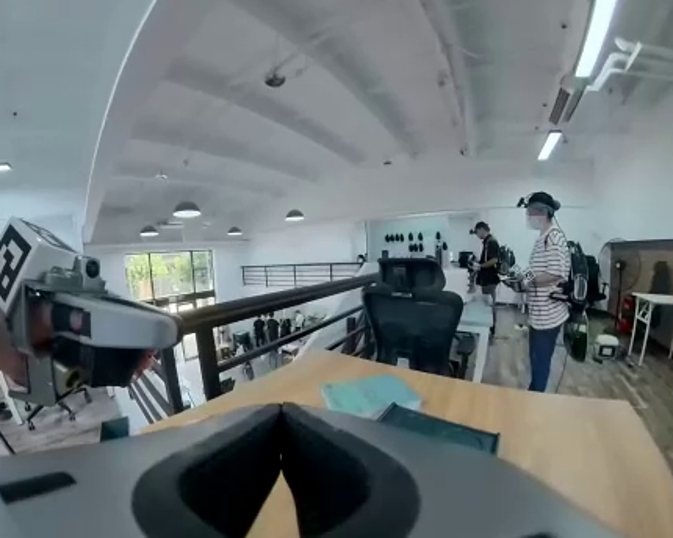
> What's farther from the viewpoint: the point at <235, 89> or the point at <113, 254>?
the point at <113, 254>
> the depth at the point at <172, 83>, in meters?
around 2.18 meters
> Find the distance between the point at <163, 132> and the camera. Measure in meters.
around 3.09 meters
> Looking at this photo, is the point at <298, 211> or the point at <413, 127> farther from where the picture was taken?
the point at <298, 211>
